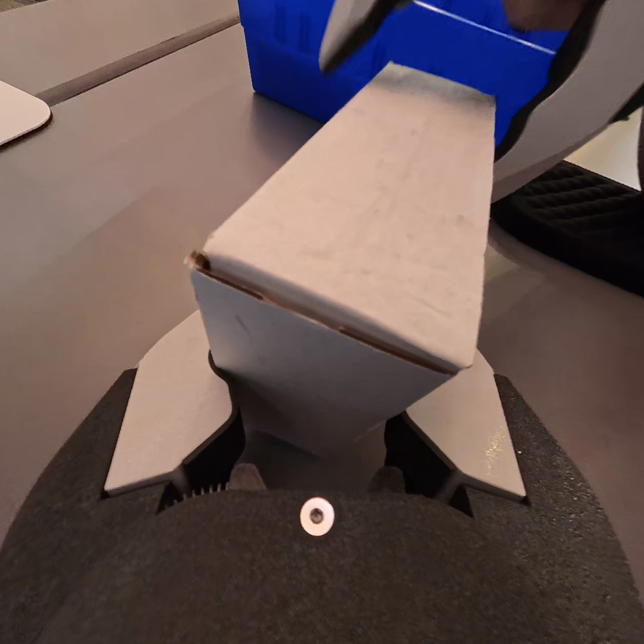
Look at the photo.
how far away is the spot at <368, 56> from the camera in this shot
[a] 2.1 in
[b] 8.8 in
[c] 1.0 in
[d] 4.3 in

b

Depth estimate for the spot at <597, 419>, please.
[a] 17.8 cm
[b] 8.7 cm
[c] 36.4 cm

a

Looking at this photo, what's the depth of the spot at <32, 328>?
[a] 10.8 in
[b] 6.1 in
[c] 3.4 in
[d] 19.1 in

b

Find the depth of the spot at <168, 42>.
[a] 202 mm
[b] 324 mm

b

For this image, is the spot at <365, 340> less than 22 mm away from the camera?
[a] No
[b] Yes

a

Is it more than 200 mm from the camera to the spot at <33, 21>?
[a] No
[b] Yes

b

